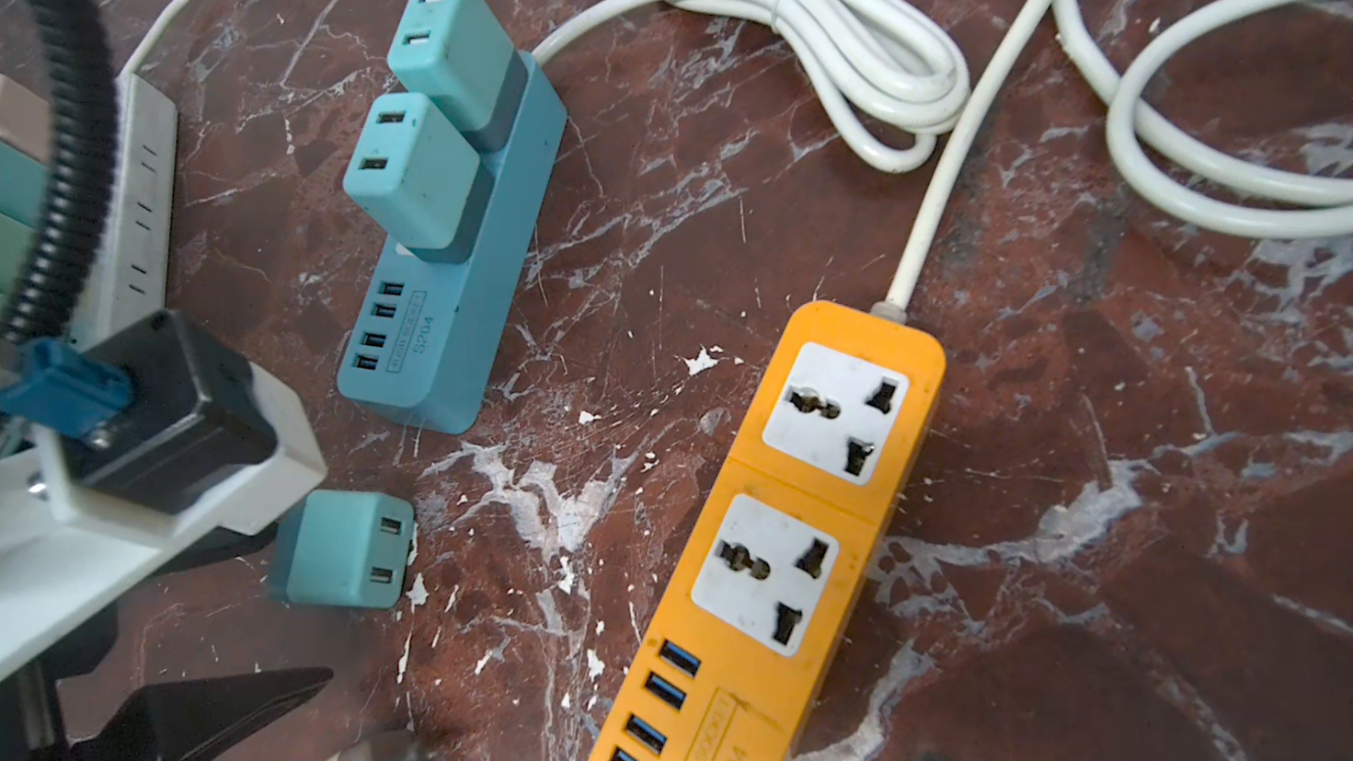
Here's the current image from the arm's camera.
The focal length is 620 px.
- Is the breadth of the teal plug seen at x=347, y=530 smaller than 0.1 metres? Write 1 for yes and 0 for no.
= 1
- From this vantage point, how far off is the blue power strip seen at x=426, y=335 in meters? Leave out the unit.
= 0.248
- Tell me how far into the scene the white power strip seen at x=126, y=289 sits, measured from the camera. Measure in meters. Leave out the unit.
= 0.338
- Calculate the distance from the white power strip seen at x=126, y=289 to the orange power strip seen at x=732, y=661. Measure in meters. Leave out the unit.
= 0.376
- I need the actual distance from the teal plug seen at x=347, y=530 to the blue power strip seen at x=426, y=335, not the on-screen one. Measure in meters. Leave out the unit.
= 0.077
